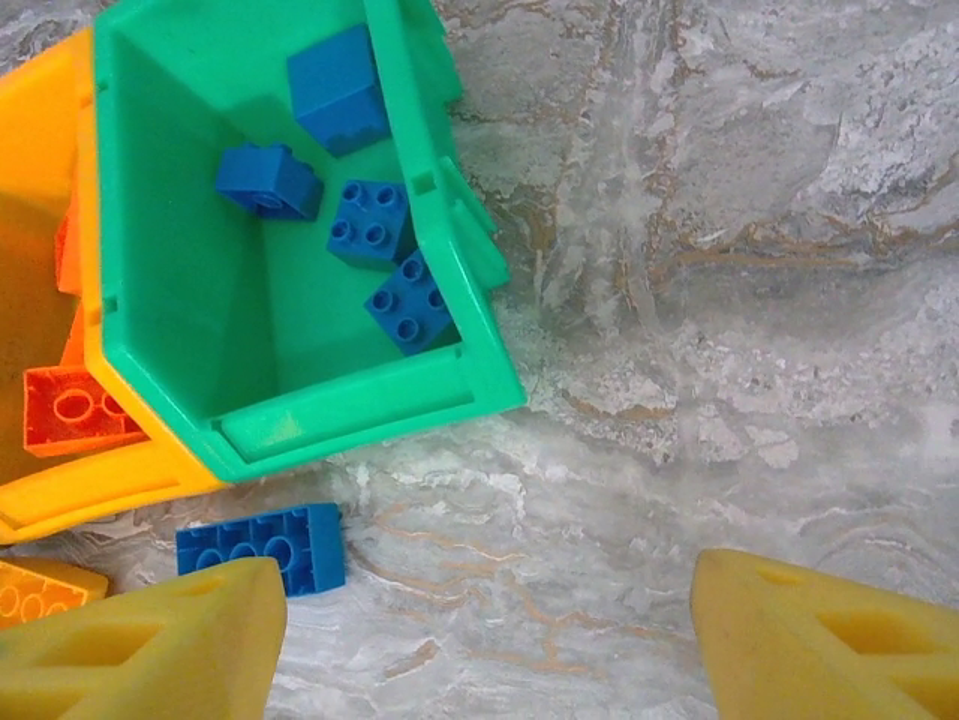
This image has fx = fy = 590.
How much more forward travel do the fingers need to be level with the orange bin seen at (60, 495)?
4.7 inches.
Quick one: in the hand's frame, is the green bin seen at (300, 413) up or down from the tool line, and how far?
1.1 inches down.
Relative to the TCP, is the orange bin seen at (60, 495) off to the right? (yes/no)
No.
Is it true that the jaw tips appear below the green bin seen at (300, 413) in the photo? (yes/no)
Yes.
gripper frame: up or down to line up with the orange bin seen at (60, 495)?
Down.
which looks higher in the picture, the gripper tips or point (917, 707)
The gripper tips.
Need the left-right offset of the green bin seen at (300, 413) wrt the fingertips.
2.5 inches to the left.
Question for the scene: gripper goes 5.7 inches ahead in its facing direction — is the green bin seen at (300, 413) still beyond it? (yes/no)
No.
